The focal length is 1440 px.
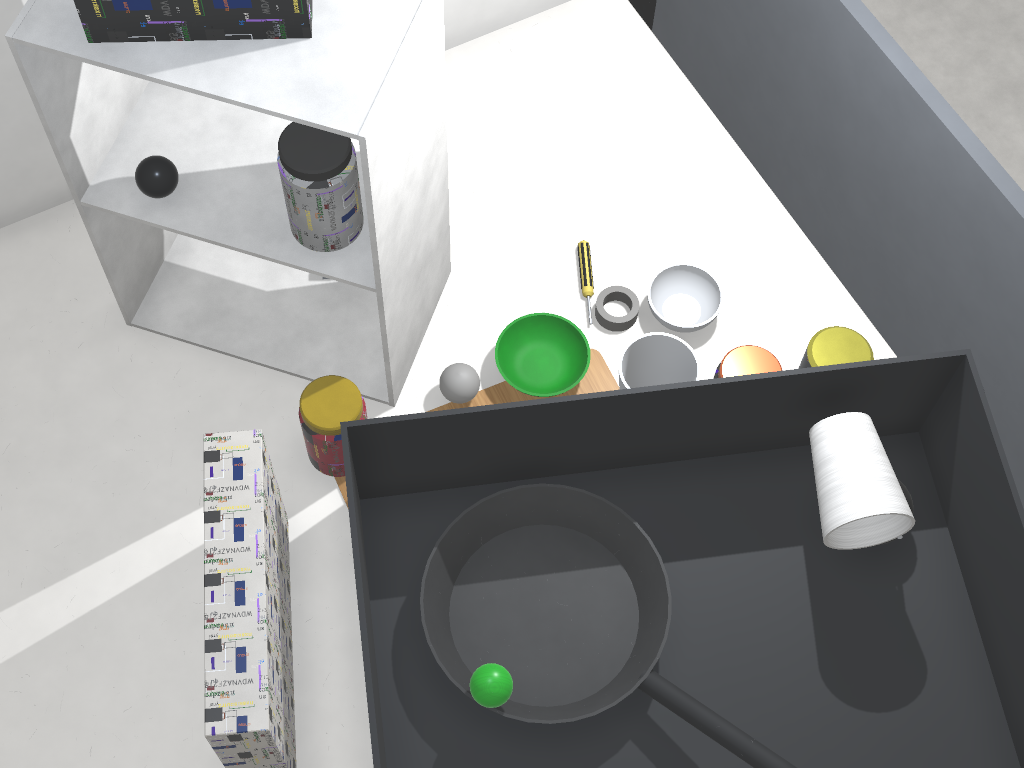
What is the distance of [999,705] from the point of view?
1.38 m

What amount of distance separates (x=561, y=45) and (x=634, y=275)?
1.111 feet

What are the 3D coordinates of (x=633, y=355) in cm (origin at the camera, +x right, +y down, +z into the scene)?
(12.2, -2.9, 145.6)

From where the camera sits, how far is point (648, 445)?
4.764 ft

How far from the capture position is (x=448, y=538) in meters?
1.41

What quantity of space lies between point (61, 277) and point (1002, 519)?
1013 mm

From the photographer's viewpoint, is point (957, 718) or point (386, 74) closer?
point (386, 74)

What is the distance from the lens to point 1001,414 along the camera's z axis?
1589mm

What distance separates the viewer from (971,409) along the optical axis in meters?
1.37

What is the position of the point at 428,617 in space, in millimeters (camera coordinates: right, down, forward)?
(-79, 222, 1371)

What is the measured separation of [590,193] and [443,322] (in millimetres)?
240

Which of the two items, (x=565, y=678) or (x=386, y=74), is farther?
(x=565, y=678)

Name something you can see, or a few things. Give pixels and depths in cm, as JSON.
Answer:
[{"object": "jar", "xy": [326, 418], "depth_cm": 139.2}]

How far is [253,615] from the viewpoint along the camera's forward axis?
119.8 centimetres

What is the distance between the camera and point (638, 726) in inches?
53.77

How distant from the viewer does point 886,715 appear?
1.38 meters

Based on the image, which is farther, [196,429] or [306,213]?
[196,429]

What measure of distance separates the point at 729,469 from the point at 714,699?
24.4 centimetres
